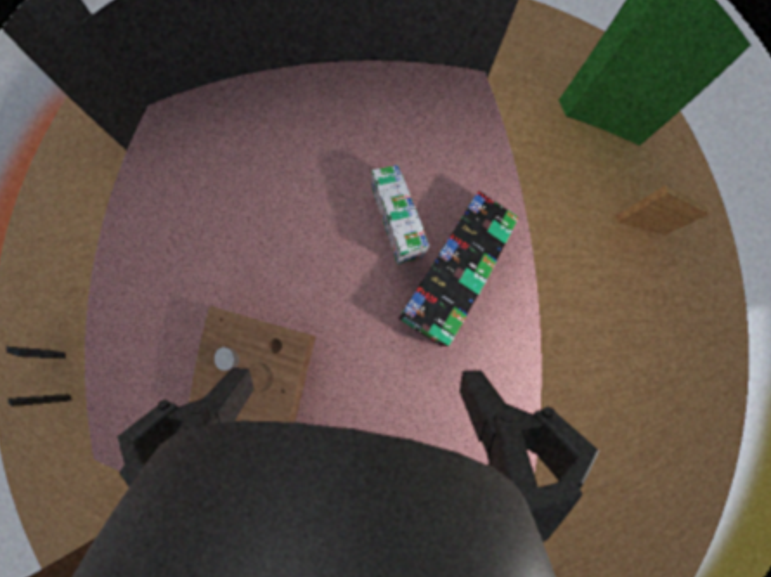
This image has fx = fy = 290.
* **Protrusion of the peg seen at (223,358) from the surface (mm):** 14
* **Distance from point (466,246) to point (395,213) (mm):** 94
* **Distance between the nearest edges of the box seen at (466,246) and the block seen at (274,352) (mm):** 104
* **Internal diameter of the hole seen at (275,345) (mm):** 17
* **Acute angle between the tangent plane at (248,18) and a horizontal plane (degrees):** 90
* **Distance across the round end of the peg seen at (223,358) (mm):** 26
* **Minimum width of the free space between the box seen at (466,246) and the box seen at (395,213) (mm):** 15
